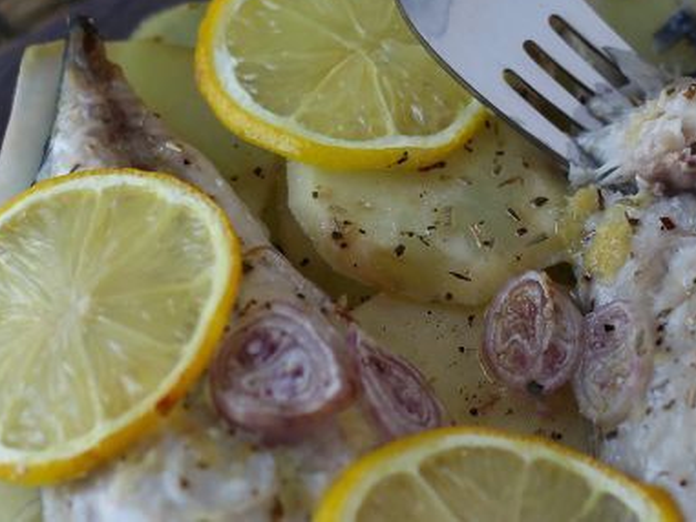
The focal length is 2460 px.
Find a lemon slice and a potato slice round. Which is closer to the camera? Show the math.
Lemon slice: pixel (68, 323), depth ≈ 36.0 cm
Potato slice round: pixel (437, 218), depth ≈ 40.3 cm
Comparison: 36.0 < 40.3
Answer: lemon slice
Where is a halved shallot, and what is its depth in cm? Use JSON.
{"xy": [282, 373], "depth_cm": 36.2}
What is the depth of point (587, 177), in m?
0.41
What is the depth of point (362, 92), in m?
0.41
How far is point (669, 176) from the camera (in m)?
0.40
